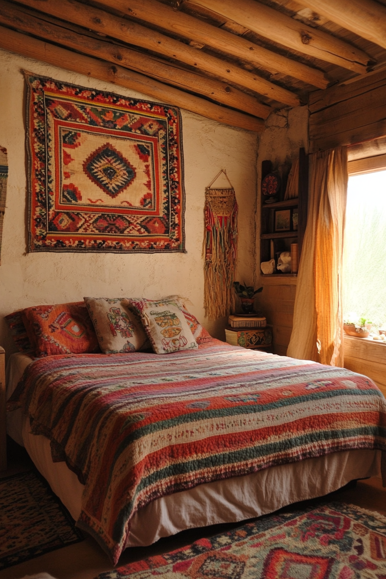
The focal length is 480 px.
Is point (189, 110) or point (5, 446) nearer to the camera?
point (5, 446)

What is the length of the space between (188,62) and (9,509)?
3034 mm

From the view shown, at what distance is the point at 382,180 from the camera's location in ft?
11.1

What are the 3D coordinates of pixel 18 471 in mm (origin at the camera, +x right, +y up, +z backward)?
(-987, -1033, -2709)

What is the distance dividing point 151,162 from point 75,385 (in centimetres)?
213

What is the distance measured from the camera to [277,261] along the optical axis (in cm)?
414

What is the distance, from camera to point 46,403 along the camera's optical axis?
7.82 ft

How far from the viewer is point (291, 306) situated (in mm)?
3947

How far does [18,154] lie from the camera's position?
3.29 m

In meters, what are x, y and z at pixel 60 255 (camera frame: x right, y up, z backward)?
(-0.96, 0.24, -3.47)

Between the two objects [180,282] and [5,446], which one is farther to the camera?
[180,282]

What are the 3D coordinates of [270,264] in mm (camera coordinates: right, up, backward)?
(662, 211, -4123)

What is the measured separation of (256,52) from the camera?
128 inches

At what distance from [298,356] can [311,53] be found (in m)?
2.07

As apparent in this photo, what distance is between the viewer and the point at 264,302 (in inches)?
169

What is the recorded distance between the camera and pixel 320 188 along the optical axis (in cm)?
358

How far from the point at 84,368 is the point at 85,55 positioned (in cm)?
227

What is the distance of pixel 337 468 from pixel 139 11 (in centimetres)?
275

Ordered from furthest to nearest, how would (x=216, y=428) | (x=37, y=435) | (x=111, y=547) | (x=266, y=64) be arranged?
1. (x=266, y=64)
2. (x=37, y=435)
3. (x=216, y=428)
4. (x=111, y=547)

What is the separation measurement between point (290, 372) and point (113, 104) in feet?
7.90

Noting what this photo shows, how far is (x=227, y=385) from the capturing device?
226 cm

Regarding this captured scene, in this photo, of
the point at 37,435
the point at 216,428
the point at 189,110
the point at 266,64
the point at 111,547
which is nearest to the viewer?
the point at 111,547

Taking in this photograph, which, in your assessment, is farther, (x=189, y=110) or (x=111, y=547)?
(x=189, y=110)
